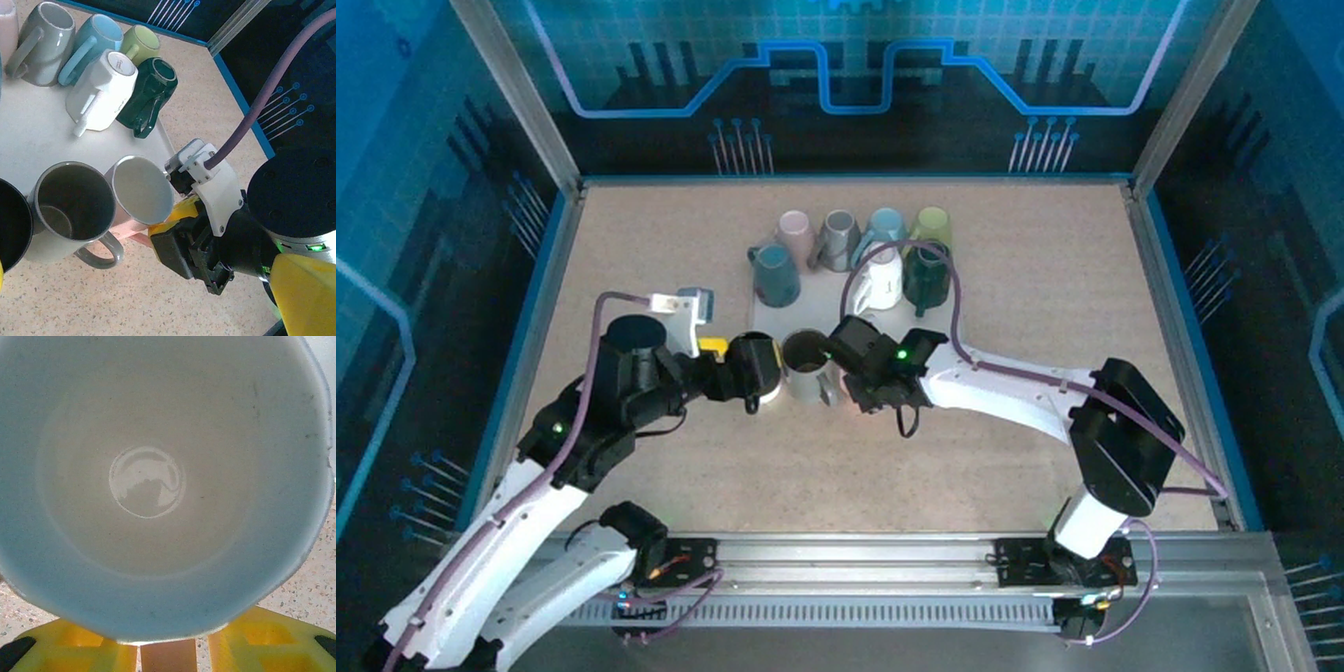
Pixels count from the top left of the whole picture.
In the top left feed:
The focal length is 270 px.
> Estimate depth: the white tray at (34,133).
0.387 meters
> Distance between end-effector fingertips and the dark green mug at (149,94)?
0.373 meters
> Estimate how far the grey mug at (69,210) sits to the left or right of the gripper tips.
0.082 meters left
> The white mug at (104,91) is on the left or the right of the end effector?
left
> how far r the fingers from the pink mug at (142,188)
0.245 meters
